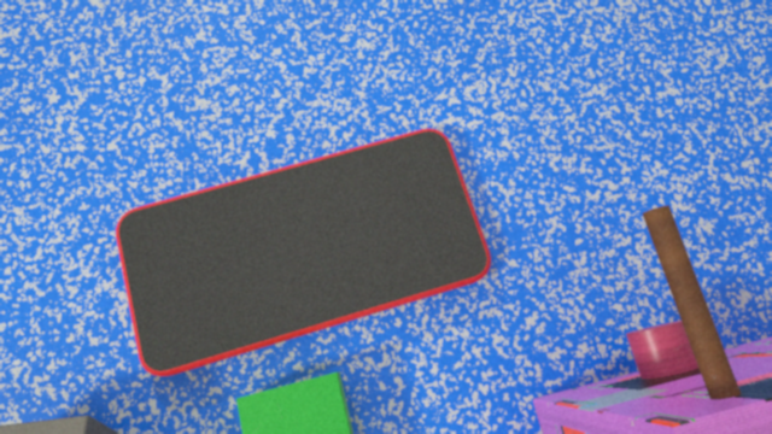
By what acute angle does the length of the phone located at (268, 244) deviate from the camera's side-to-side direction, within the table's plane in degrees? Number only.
17

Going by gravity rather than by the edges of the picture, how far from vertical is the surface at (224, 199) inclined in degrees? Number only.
90

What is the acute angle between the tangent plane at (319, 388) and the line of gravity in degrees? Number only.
90

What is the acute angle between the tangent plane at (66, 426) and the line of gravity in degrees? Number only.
71

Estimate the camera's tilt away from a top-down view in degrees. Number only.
15

